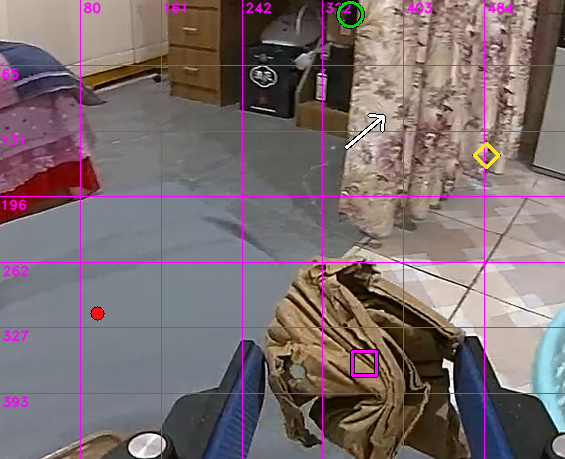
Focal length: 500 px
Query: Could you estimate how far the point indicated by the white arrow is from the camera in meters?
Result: ~1.08 m
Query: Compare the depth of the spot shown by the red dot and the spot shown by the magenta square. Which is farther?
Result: the spot shown by the red dot
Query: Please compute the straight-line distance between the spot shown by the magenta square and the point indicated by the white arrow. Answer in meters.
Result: ~1.03 m
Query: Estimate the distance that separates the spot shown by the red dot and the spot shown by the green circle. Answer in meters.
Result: ~1.48 m
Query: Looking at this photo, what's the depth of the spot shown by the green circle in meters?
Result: ~1.54 m
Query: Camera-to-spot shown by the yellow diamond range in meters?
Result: ~1.51 m
